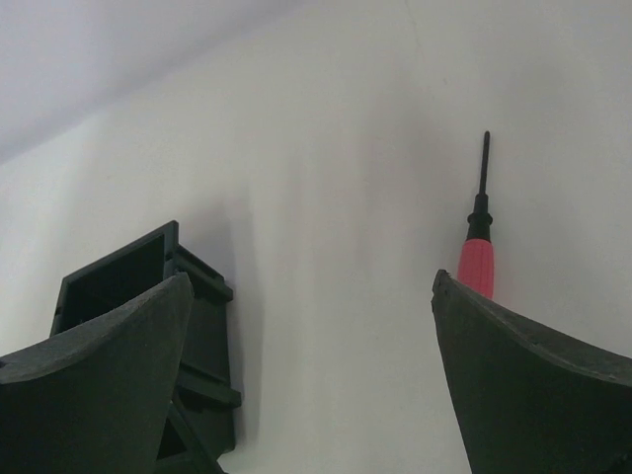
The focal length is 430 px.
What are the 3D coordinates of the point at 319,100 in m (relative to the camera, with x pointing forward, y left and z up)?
(0.425, -0.003, 0.137)

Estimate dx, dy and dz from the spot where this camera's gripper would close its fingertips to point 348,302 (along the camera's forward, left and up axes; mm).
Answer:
(148, -24, -29)

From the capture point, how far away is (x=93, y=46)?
25.15 inches

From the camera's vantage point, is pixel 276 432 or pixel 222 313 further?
pixel 222 313

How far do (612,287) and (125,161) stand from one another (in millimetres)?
526

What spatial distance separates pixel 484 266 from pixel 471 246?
15 millimetres

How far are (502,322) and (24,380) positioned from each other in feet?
0.307

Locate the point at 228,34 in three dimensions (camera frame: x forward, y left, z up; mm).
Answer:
(594, 122, 284)

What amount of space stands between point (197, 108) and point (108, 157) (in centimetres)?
14.7

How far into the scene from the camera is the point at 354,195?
1.124ft

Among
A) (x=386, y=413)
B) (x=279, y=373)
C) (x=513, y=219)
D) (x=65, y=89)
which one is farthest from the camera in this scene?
(x=65, y=89)

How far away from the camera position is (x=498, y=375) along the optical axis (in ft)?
0.314

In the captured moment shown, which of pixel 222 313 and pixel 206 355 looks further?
pixel 222 313

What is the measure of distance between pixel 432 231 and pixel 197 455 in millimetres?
205

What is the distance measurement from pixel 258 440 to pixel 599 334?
0.212m

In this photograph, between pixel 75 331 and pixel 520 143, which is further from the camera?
pixel 520 143

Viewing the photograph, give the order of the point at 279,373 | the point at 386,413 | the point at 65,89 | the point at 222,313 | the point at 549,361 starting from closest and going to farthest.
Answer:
the point at 549,361
the point at 386,413
the point at 279,373
the point at 222,313
the point at 65,89

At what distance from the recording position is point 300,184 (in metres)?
0.376

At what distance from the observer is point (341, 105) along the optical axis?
15.98 inches

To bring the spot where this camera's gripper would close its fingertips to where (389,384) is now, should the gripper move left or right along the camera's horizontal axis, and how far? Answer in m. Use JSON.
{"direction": "right", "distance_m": 0.046}

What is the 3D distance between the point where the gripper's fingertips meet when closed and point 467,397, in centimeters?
6.1

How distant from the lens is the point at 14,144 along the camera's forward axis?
2.472ft

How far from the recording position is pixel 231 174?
0.430 meters

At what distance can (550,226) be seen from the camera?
0.260 metres

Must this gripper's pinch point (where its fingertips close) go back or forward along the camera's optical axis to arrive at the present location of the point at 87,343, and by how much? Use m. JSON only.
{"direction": "back", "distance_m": 0.064}

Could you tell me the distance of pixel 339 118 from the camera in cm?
39.7

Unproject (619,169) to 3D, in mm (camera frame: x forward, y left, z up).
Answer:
(259, -187, 42)
